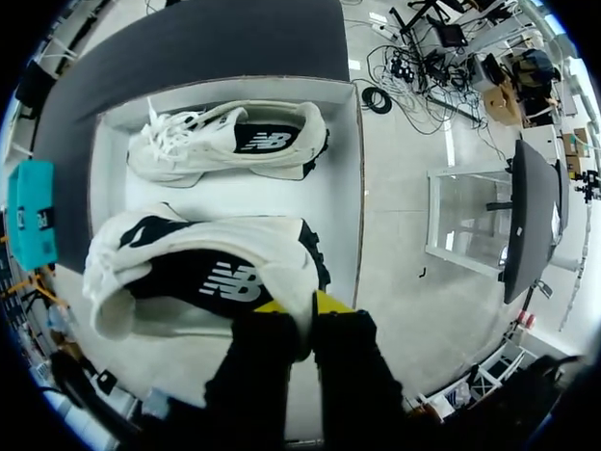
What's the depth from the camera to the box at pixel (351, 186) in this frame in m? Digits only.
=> 0.229
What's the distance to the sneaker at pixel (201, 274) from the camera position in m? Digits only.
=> 0.139
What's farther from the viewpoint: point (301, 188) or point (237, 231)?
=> point (301, 188)
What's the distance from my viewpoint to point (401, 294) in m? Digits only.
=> 1.265
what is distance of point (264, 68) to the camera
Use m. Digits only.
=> 0.264
